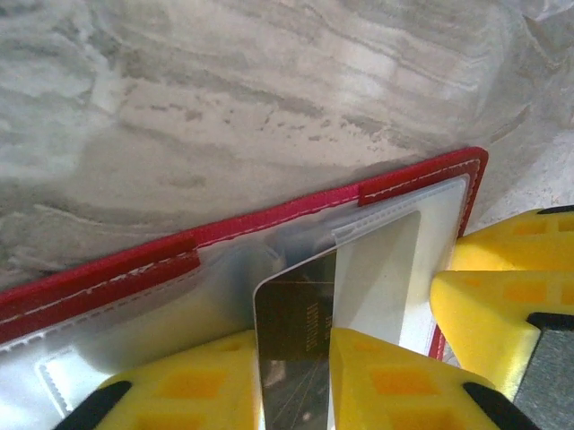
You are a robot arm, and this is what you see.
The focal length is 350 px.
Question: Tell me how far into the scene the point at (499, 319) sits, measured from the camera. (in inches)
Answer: 3.4

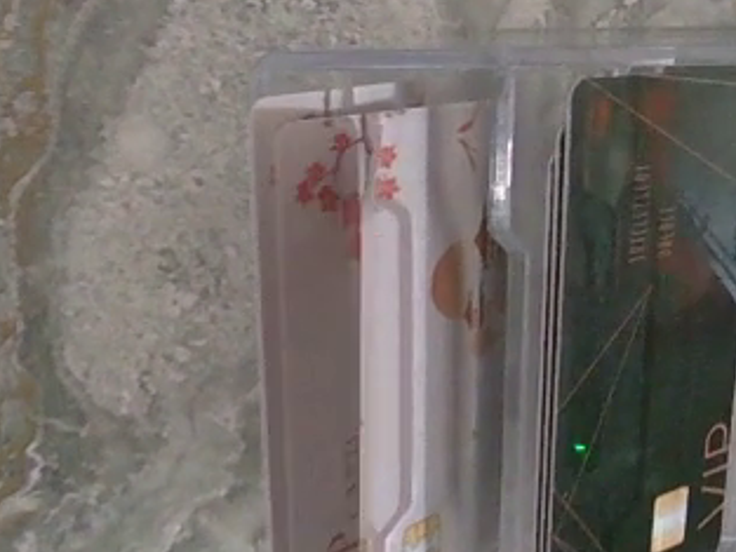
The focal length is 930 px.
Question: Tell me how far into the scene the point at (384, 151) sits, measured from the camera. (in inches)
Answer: 5.2

